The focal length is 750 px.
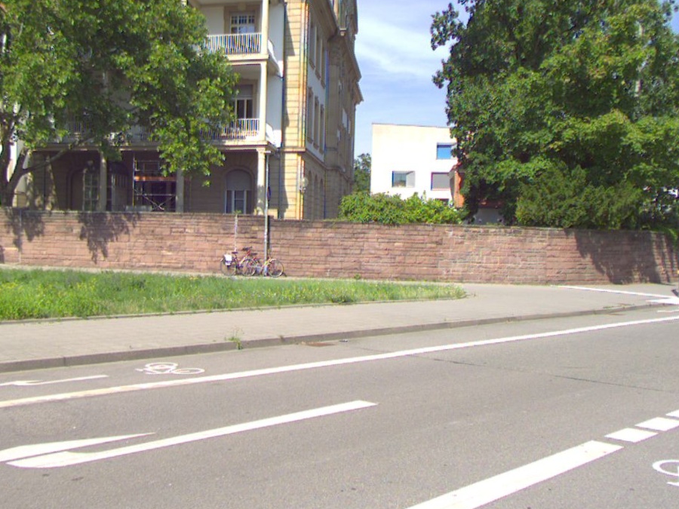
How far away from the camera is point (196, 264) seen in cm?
2892

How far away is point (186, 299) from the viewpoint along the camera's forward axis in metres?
15.7

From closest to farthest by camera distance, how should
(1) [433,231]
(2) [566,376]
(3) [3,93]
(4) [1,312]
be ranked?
1. (2) [566,376]
2. (4) [1,312]
3. (3) [3,93]
4. (1) [433,231]

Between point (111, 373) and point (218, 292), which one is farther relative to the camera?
point (218, 292)

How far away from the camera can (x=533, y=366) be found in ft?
34.6

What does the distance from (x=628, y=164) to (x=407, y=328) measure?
26.2m

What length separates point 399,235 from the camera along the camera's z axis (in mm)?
30014

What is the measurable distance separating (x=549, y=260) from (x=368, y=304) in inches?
662

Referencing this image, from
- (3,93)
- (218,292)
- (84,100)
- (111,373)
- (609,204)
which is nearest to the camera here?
(111,373)

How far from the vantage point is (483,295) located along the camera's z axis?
2272 cm

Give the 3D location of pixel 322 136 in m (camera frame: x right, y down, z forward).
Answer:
(-1.25, -7.72, 51.24)

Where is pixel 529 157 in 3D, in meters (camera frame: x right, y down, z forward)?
(9.55, -4.84, 40.94)

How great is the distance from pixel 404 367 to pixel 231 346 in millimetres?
2780

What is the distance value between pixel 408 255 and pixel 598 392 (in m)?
21.4

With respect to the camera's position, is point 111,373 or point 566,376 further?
point 566,376

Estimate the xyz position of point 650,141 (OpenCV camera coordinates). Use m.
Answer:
(12.32, -4.42, 33.02)

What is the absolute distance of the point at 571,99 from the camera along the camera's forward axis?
35644 mm

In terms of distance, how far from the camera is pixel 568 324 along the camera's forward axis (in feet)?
56.2

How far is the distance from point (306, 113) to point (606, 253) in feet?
54.9

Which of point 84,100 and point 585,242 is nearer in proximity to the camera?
point 84,100

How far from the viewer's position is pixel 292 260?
2919cm

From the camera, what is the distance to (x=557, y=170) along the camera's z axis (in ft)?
108

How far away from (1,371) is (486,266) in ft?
81.9
